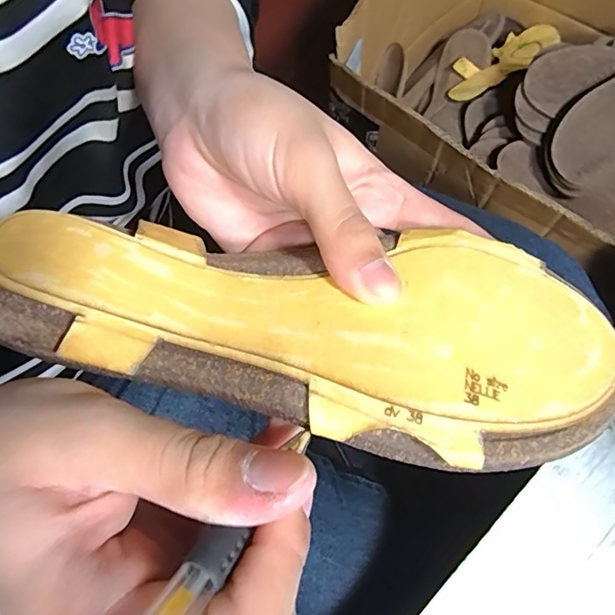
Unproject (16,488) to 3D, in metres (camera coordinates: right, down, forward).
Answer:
(-0.068, 0.042, 0.113)

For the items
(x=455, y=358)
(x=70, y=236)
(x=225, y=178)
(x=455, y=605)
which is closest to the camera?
(x=455, y=358)

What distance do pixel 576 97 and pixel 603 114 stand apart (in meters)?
0.04

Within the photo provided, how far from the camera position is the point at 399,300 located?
0.536ft

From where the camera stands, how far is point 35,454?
0.386 ft

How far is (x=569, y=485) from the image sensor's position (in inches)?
13.05

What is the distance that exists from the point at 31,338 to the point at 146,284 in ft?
0.14

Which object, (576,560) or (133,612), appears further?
(576,560)

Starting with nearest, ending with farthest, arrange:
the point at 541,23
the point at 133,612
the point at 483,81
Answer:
the point at 133,612, the point at 483,81, the point at 541,23

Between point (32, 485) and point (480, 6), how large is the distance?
89.1 centimetres

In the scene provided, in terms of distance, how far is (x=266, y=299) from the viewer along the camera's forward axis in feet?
0.56

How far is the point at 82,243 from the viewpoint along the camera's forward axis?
0.18 m

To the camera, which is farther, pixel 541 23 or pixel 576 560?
pixel 541 23

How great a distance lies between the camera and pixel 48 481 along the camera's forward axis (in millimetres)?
117

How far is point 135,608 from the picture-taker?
0.330 feet

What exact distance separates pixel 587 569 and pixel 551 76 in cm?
52.5

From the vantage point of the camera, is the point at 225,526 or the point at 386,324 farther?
the point at 386,324

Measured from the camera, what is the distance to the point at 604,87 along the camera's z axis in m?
0.58

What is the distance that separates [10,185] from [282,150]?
0.14 meters

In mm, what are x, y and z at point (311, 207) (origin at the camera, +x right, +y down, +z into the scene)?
(1, -33, 168)

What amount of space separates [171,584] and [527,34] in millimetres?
899

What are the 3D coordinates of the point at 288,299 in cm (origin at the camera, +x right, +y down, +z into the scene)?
(-0.7, -0.3, 17.0)

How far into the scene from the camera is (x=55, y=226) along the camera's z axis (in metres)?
0.18
